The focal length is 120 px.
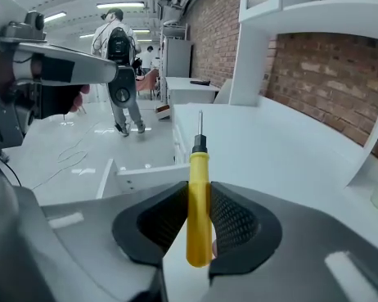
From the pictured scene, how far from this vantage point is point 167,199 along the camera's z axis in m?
0.09

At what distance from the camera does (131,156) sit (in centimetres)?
153.3

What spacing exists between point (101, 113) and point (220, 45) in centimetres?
280.9

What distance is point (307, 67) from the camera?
0.40m

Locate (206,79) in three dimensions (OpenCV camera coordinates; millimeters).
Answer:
(263, -1111, 1717)

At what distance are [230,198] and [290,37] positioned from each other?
97.0cm

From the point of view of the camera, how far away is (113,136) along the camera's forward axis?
1850 millimetres

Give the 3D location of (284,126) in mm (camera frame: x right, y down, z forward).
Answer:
(498, -110, 524)

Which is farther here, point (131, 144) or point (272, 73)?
point (131, 144)

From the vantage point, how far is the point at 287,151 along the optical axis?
361mm

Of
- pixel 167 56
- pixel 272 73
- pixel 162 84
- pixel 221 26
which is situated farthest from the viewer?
pixel 162 84

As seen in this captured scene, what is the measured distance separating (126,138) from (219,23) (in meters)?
2.09

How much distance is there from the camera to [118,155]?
1.53 m

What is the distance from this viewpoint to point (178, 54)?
207.3 centimetres

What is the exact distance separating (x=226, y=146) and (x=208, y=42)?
1.93 meters

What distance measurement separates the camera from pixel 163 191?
10.3cm

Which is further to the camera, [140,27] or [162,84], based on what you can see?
[140,27]

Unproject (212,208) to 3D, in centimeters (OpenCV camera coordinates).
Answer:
(2.1, 5.3, 10.9)

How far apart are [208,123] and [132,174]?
35.4cm

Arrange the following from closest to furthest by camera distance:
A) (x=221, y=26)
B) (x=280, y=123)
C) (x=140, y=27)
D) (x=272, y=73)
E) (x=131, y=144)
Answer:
(x=280, y=123), (x=272, y=73), (x=221, y=26), (x=131, y=144), (x=140, y=27)

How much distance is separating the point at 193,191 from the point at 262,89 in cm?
99.8

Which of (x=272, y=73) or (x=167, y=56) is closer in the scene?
(x=272, y=73)

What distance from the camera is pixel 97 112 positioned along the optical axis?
2.53 m
